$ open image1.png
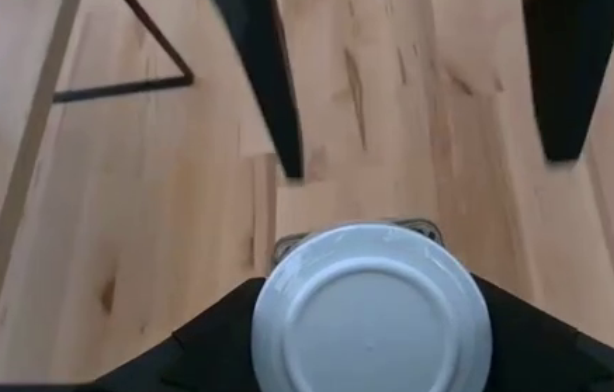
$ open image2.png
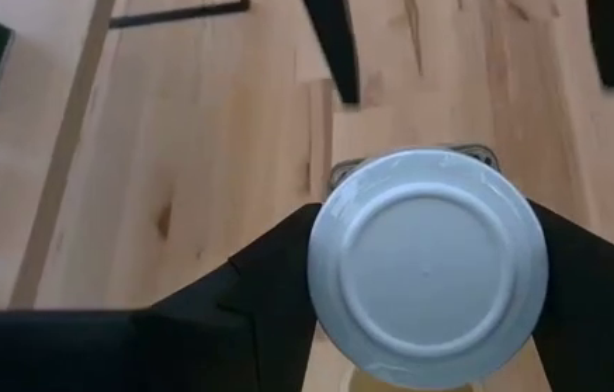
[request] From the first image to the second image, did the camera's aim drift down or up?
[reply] down
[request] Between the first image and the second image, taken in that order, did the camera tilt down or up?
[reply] down
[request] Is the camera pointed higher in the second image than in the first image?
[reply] no
